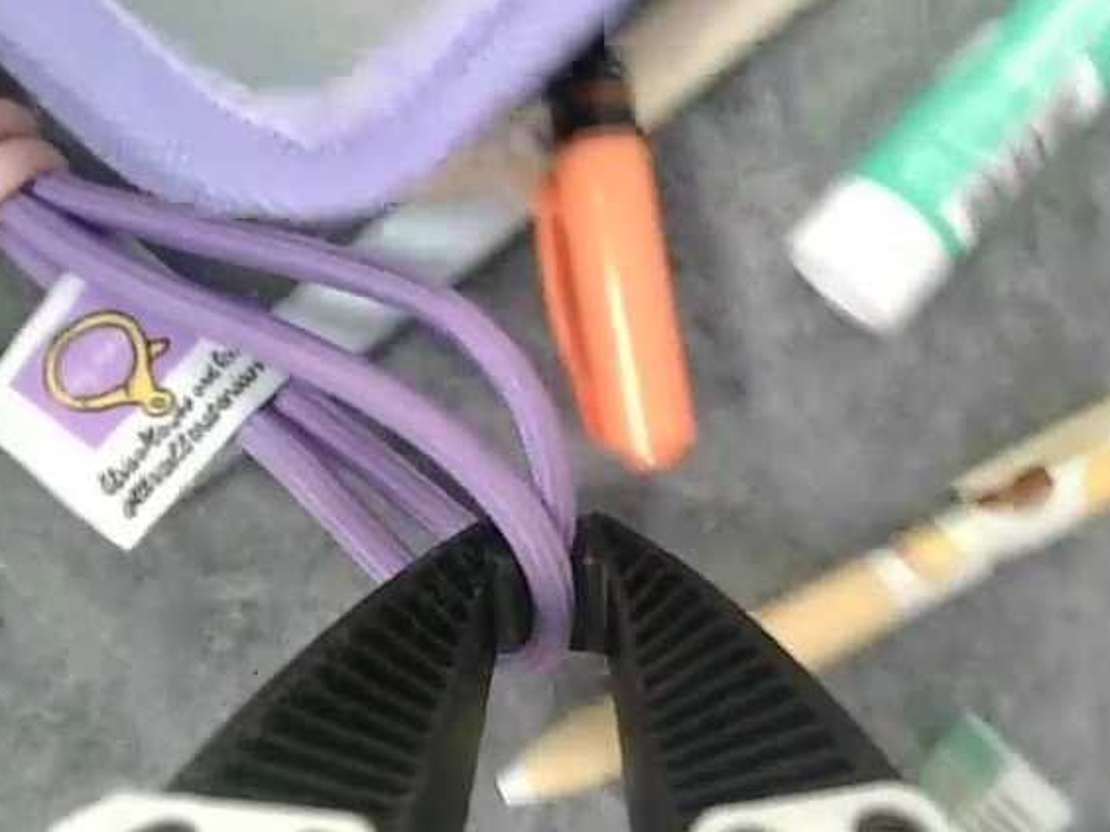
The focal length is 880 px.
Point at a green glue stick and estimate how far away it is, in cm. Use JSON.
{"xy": [998, 117], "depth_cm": 12.3}
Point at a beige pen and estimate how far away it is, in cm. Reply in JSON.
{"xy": [959, 549], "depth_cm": 14.1}
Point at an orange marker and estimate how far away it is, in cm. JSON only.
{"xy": [615, 313], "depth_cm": 11.1}
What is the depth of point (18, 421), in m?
0.096
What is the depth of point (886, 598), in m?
0.140
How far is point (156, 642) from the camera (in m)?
0.135
